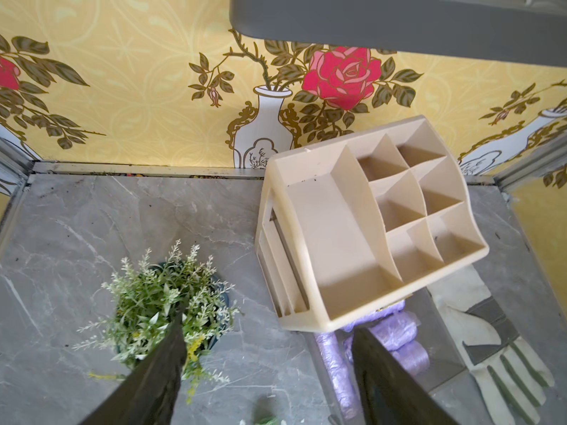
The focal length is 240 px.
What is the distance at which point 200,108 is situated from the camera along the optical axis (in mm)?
406

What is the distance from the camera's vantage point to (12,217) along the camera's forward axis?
1.397 ft

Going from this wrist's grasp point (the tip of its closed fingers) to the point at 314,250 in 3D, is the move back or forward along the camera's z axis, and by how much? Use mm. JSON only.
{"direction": "forward", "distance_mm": 165}

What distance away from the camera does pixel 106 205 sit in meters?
0.464

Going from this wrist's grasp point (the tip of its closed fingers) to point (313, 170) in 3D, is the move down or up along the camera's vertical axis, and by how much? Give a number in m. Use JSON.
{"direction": "up", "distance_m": 0.094}

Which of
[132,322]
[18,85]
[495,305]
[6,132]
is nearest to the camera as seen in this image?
[132,322]

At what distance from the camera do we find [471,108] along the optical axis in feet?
1.542

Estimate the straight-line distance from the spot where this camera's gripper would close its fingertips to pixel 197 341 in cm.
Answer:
19.5

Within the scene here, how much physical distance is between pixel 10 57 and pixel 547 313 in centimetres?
104.0

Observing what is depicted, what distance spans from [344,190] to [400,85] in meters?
0.249

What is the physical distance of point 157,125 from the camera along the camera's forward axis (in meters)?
0.430

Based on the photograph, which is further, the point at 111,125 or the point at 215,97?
the point at 111,125

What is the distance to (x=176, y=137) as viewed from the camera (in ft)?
1.516

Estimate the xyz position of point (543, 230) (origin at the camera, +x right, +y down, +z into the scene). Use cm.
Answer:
(63.1, 4.0, 63.2)

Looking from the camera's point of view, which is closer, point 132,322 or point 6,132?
point 132,322

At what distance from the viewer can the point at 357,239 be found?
0.274m

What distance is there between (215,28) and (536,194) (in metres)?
0.816

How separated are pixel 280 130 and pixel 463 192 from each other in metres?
0.313

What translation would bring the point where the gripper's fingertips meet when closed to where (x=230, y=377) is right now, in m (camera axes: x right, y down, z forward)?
(-0.082, 0.209, 0.300)

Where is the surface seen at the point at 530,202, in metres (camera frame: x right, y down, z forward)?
(0.624, -0.026, 0.653)

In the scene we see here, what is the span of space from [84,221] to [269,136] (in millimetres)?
406

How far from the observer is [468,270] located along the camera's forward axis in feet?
1.789

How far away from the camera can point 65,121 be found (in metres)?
0.399

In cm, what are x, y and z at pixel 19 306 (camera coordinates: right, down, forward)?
(-45.2, 15.1, 37.5)

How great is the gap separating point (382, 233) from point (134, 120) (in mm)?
447

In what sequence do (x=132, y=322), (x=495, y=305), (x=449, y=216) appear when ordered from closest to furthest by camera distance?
(x=132, y=322)
(x=449, y=216)
(x=495, y=305)

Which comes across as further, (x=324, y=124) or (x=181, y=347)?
(x=324, y=124)
